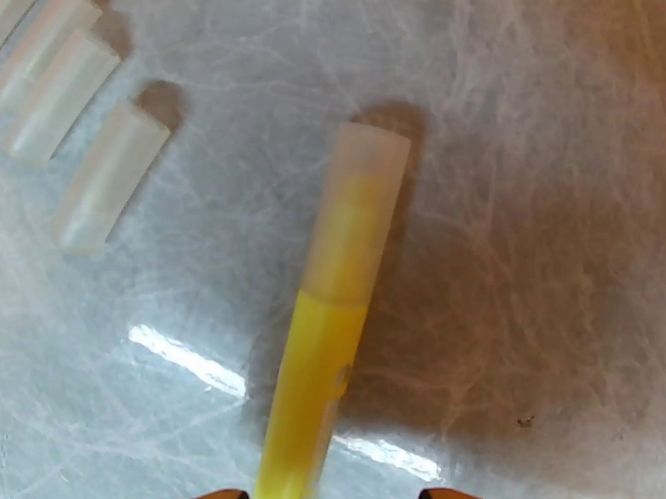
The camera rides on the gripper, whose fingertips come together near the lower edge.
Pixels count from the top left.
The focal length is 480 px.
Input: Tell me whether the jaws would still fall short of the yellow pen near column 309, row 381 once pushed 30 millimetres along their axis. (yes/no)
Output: no
